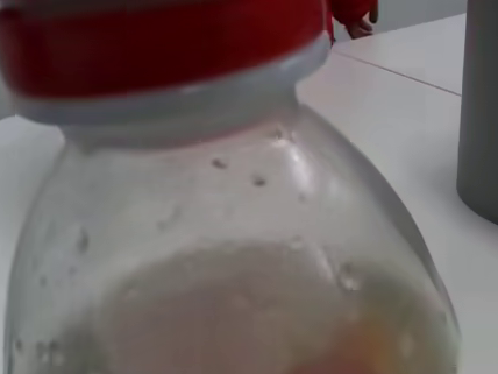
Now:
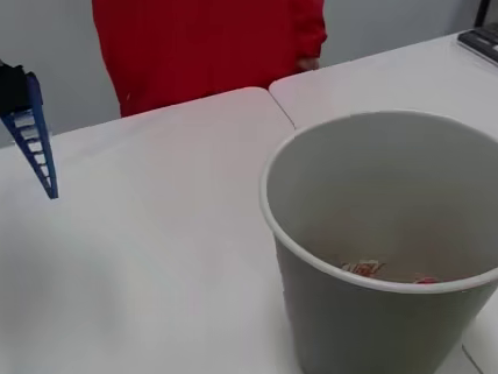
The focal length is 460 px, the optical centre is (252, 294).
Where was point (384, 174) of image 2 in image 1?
out of view
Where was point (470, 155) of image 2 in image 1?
out of view
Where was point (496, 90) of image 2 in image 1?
out of view
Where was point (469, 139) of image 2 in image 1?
out of view
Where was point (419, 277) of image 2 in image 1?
out of view
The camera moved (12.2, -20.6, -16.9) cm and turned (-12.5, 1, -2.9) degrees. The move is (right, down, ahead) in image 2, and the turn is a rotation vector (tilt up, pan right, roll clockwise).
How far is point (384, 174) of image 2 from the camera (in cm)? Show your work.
Match in image 1: out of view, so can't triangulate
Depth: about 43.8 cm
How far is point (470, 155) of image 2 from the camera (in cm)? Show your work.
Match in image 1: out of view, so can't triangulate
Depth: about 38.4 cm
